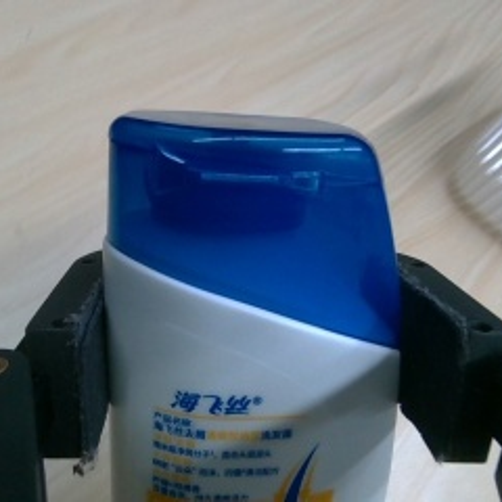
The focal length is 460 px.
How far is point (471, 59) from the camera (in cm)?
38.0
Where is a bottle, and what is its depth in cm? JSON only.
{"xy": [247, 249], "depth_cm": 7.1}
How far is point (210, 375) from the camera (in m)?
0.07
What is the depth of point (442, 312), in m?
0.08
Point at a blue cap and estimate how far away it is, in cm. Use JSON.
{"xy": [247, 210], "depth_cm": 7.0}
